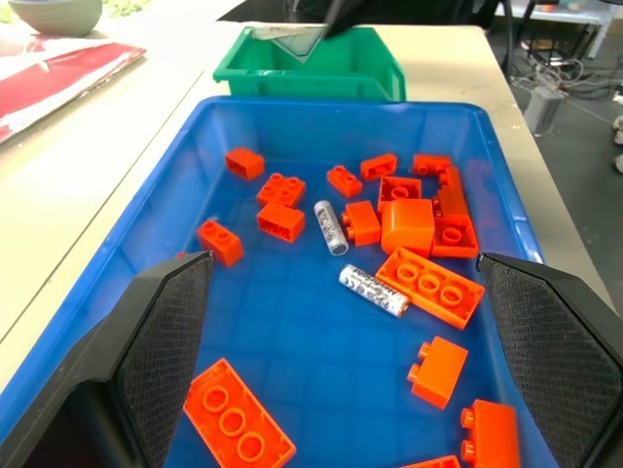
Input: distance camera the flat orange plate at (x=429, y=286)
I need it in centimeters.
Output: 22.9 centimeters
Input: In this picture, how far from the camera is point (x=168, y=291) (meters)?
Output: 0.072 meters
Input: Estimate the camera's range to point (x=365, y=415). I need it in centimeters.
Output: 18.8 centimeters
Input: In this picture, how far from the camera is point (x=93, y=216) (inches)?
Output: 12.1 inches
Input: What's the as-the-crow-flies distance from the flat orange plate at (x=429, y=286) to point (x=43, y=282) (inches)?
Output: 10.1 inches
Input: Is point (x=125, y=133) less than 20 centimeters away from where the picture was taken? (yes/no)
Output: no
